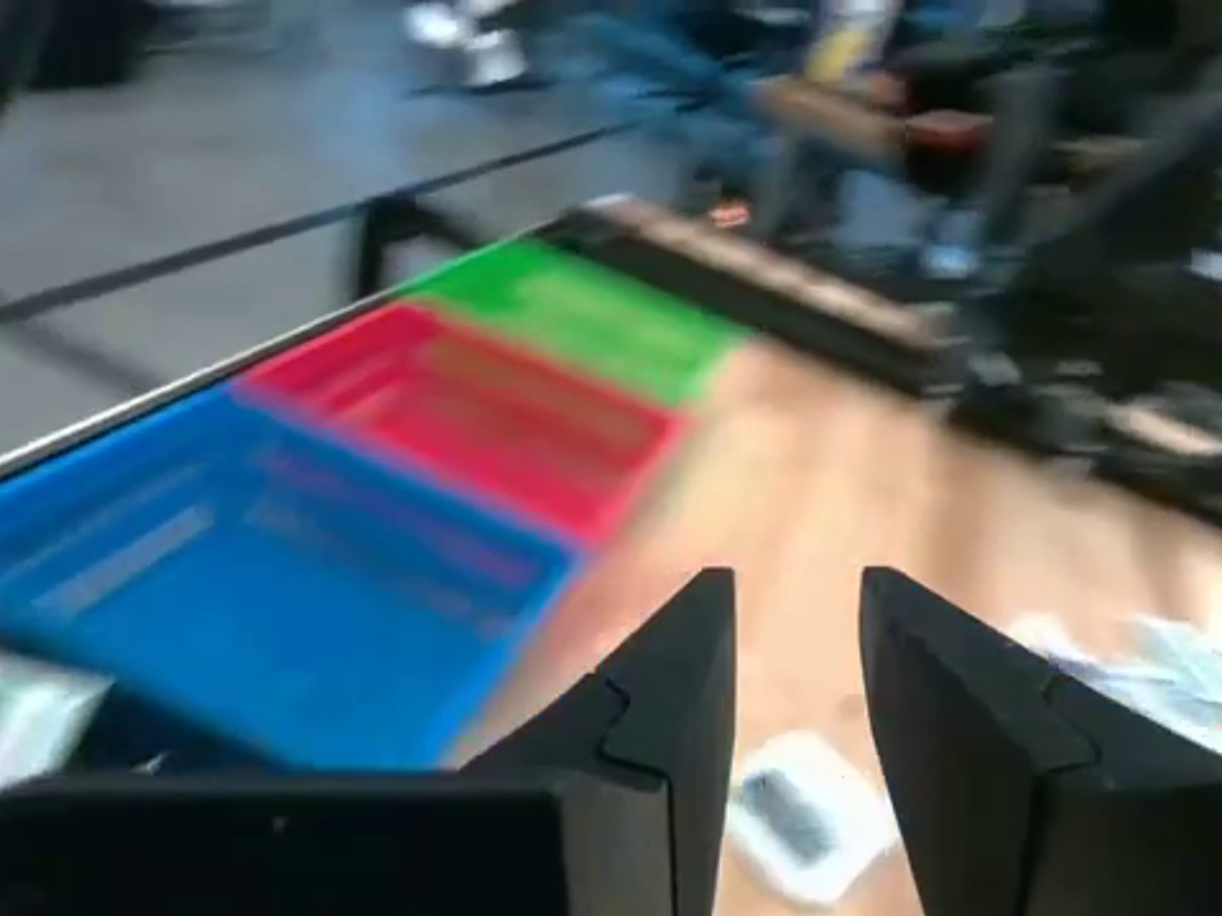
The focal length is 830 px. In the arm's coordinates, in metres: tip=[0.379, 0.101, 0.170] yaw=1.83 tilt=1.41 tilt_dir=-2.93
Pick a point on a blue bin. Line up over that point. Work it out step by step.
Blue bin: at (230, 565)
Spot straight below the gripper: below the image
Error right in the image ≈ -0.163 m
Error up in the image ≈ 0.161 m
Image right, in the arm's axes = (cos(yaw), sin(yaw)) = (cos(1.83), sin(1.83)) = (-0.256, 0.967)
Image up, in the arm's axes = (-sin(yaw), cos(yaw)) = (-0.967, -0.256)
Move = error right * image right + error up * image up = -0.163 * (-0.256, 0.967) + 0.161 * (-0.967, -0.256) = (-0.114, -0.199) m
Goal = tip + move = (0.379, 0.101) + (-0.114, -0.199) = (0.265, -0.098) m
Length of the move = sqrt((-0.114)^2 + (-0.199)^2) = 0.229 m
Lined up before the move (within 0.02 m)? 0.229 >= 0.02, so no
